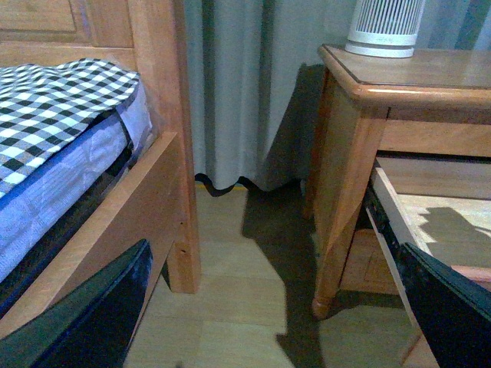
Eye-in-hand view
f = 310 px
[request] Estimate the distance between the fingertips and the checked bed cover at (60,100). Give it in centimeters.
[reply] 30.9 centimeters
